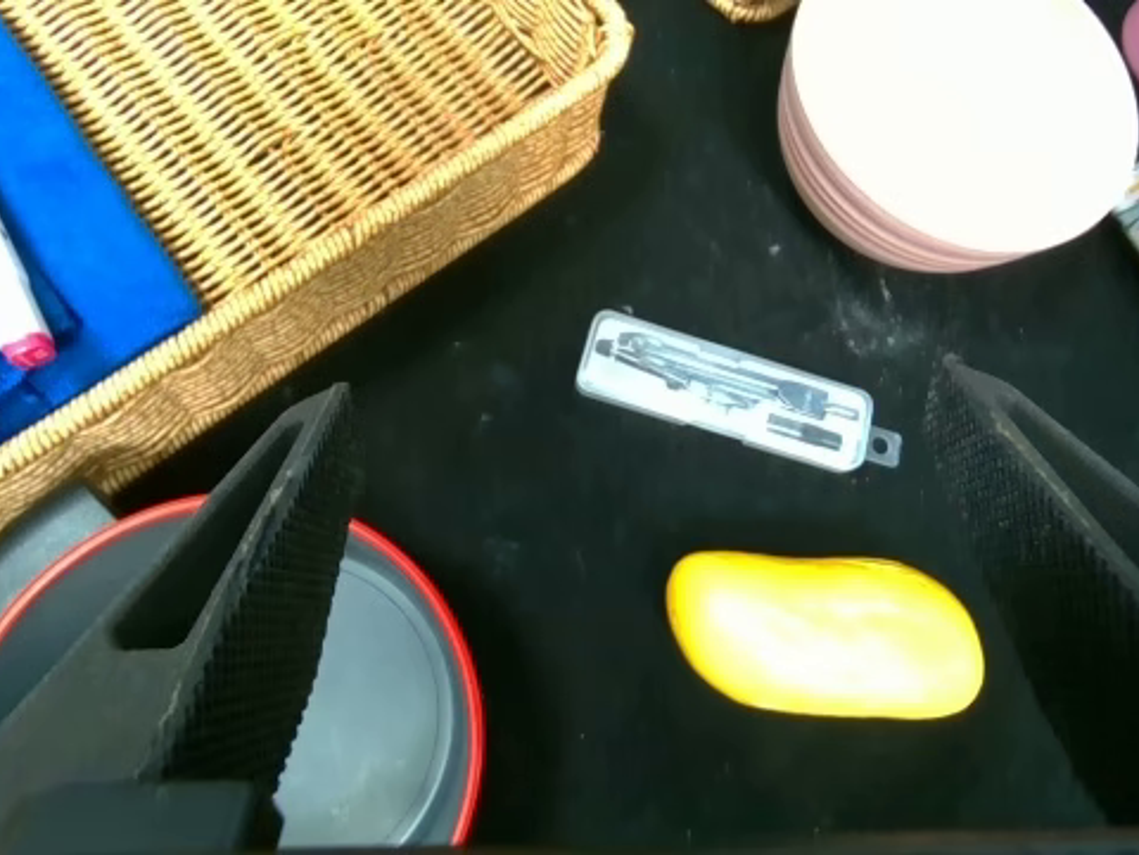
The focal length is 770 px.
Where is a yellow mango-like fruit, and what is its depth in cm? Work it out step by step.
Location: (819, 637)
Opposite edges: (675, 630), (979, 642)
Apparent size = sqrt((979 - 675)^2 + (642 - 630)^2) = 304 px
Physical size ≈ 11.1 cm
Depth = focal length * physical size / apparent size = 770 * 11.1 / 304 = 28.1 cm
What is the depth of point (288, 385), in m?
0.306
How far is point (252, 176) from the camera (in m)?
0.316
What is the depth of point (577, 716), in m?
0.290
